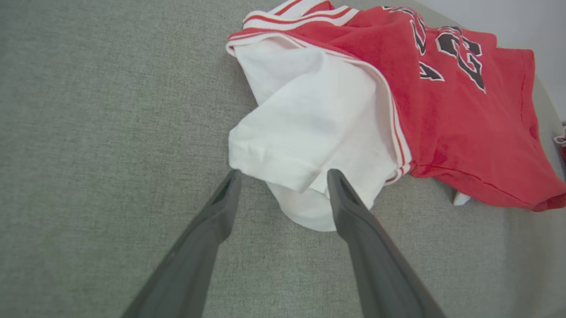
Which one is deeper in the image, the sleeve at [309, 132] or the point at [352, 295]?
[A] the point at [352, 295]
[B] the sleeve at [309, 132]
A

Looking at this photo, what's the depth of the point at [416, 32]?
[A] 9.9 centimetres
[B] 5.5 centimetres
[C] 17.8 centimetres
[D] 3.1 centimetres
C

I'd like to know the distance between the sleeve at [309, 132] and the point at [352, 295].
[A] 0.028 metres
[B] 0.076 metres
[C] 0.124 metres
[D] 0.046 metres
C

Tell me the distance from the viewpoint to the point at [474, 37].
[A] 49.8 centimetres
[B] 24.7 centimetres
B

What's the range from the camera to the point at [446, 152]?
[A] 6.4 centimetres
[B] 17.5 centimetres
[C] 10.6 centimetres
B

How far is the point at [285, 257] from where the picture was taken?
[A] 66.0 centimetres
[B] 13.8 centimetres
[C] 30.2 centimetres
B

